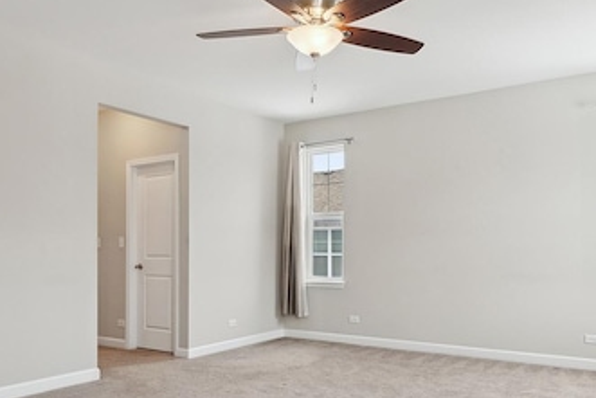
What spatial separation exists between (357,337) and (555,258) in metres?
2.44

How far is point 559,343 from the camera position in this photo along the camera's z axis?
4998mm

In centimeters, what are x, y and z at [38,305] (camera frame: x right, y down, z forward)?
(-209, 88, 438)

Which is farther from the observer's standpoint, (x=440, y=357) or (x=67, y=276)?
(x=440, y=357)

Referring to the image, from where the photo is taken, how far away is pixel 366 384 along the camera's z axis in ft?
14.6

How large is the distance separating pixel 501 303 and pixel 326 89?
2.86m

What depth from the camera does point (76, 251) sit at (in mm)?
4712

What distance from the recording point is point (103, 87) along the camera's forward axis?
16.5ft

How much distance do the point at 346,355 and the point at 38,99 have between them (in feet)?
12.4

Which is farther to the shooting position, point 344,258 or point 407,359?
point 344,258

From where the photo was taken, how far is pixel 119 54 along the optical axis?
4831mm

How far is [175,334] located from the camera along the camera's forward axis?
5.82 metres

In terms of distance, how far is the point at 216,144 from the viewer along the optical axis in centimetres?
619

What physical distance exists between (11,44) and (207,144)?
2152 millimetres

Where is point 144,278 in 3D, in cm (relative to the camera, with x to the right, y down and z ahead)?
(-180, 96, 637)

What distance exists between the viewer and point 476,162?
223 inches

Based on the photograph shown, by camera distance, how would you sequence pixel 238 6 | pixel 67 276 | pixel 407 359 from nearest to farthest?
pixel 238 6
pixel 67 276
pixel 407 359

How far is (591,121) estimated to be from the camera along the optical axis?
16.6 feet

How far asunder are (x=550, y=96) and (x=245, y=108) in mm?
3331

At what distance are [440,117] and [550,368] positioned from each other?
2.85 metres

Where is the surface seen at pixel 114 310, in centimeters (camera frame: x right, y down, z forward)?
(-222, 138, 654)

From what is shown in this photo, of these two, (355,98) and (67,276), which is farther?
(355,98)

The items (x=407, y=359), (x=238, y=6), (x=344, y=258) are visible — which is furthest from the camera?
(x=344, y=258)
